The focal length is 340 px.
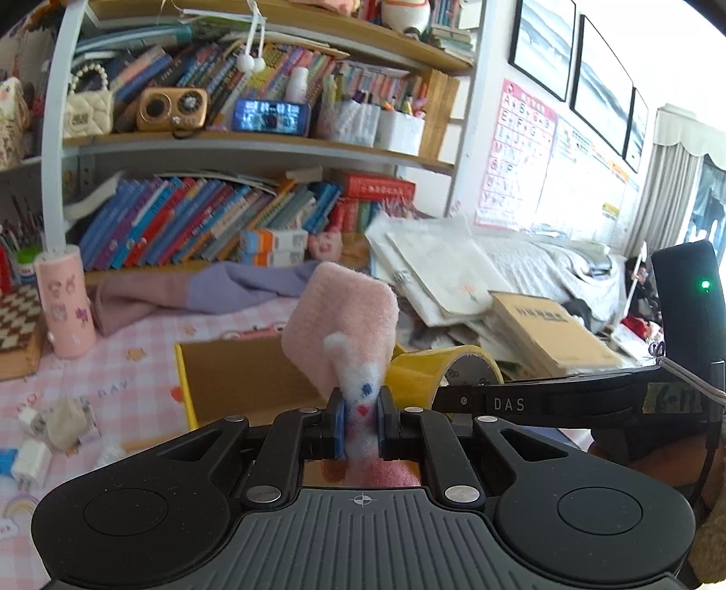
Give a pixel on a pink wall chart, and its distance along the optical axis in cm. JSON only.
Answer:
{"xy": [517, 150], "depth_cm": 129.7}

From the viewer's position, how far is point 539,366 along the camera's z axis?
19.73 inches

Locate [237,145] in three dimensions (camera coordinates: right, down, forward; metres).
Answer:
(-0.278, -0.369, 0.641)

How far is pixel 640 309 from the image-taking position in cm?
200.2

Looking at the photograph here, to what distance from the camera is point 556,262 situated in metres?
1.483

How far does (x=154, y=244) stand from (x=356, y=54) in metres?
0.635

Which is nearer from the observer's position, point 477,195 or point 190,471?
point 190,471

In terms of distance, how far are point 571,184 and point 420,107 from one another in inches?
58.10

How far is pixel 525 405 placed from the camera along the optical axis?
132 millimetres

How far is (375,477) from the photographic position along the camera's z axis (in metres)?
0.118

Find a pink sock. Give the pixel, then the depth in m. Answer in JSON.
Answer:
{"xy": [340, 327], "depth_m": 0.146}

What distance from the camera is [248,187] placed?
2.199 ft

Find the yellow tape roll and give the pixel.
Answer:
[447,370]

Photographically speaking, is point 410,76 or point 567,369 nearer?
point 567,369

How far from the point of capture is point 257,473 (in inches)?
2.56

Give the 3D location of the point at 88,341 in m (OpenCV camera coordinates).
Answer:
(-0.440, 0.045, 0.408)

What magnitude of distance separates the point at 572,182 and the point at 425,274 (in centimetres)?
163.1

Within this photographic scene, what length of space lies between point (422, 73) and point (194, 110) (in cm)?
58.0

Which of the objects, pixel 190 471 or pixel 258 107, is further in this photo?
pixel 258 107

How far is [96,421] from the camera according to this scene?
1.013 ft
